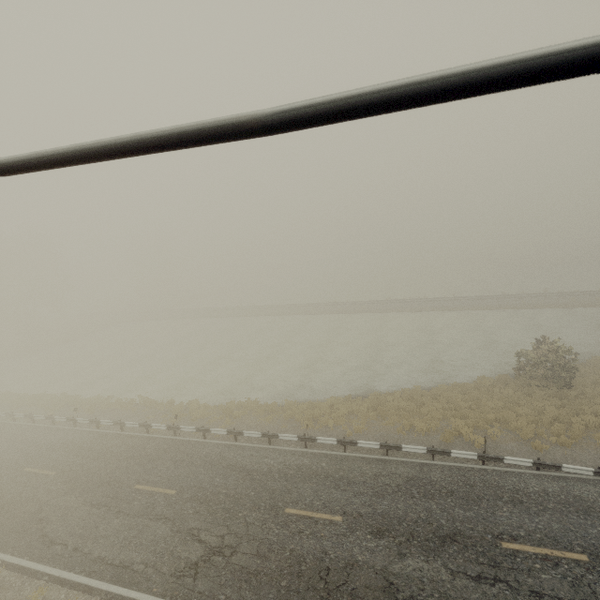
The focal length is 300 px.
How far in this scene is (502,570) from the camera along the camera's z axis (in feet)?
29.3

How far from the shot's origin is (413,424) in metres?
16.4

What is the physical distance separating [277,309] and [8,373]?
33.5m

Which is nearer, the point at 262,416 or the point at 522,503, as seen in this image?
the point at 522,503

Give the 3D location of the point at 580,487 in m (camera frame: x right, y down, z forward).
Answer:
(10.67, 7.14, 11.40)

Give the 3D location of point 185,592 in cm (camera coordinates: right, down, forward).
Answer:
(-360, 916, 941)

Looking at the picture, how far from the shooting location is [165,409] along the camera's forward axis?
21.3 m

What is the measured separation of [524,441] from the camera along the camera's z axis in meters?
14.4

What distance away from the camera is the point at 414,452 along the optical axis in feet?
44.3

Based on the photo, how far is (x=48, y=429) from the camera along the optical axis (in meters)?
20.0

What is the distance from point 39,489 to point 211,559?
10.3 m

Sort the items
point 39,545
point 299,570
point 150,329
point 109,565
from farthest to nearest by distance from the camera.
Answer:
point 150,329, point 39,545, point 109,565, point 299,570

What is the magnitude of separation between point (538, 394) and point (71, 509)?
24.4 m

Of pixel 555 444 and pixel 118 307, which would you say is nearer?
pixel 555 444

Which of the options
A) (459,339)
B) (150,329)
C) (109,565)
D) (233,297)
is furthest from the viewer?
(233,297)

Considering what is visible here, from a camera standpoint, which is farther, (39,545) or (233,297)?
(233,297)

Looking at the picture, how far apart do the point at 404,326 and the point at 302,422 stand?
2192 cm

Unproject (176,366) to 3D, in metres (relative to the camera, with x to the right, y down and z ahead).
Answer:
(-12.82, 6.87, 31.19)

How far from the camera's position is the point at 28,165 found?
125 cm

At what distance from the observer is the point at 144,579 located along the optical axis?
32.5ft
